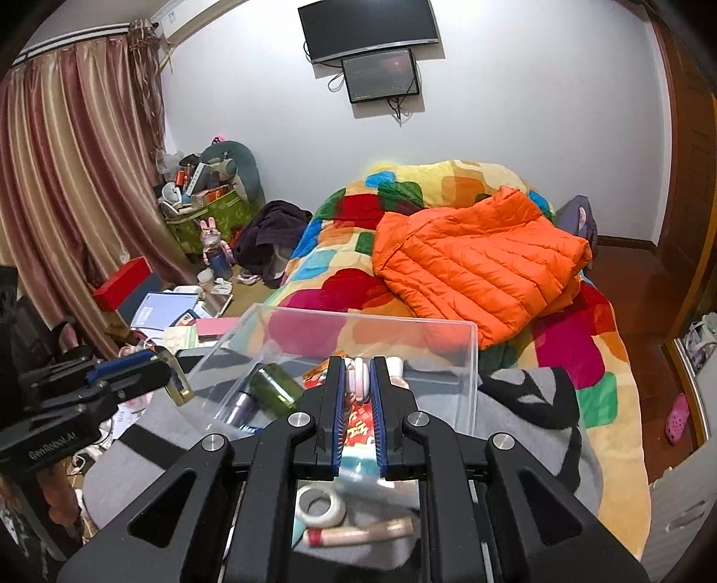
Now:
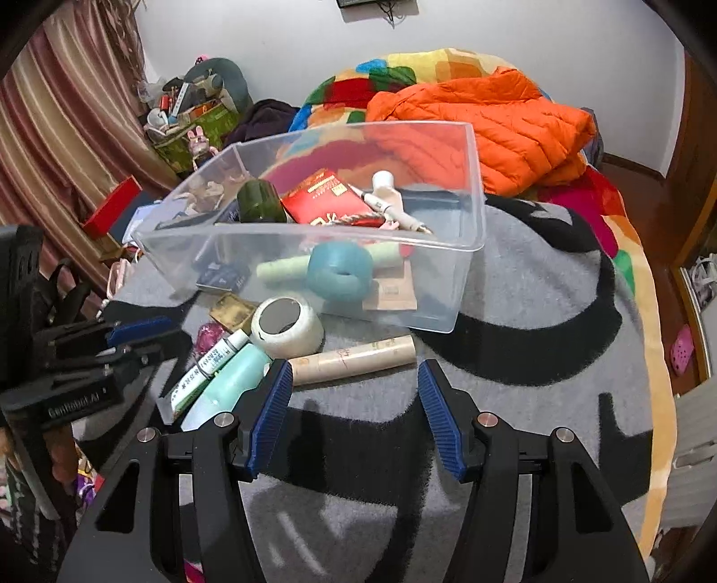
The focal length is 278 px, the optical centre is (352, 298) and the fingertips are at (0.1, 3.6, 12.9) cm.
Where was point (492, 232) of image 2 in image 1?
[482, 418]
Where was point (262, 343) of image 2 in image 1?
[303, 519]
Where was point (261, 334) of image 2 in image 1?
[303, 514]
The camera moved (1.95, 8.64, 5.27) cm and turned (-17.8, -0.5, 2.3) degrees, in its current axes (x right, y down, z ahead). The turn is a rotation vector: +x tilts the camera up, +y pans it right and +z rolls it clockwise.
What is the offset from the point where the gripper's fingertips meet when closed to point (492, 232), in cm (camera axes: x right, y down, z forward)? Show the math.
Match in image 1: (482, 418)
Lens distortion: too large to triangulate
Estimated depth: about 18.9 cm
Right of the camera: about 10.7 cm
Down from the camera: about -5.0 cm
From the fingertips = (right, down, depth) - fingertips = (10.7, -5.0, 18.9) - (0.1, 3.6, 12.9) = (10.6, -8.6, 6.0) cm
Between the fingers? no
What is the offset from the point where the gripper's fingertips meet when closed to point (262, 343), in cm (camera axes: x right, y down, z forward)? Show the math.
Match in image 1: (303, 519)
Lens distortion: too large to triangulate
Estimated depth: about 14.3 cm
Right of the camera: about -4.9 cm
Down from the camera: about 2.4 cm
From the fingertips = (right, down, depth) - fingertips = (-4.9, 2.4, 14.3) - (0.1, 3.6, 12.9) = (-5.0, -1.2, 1.4) cm
Between the fingers? no
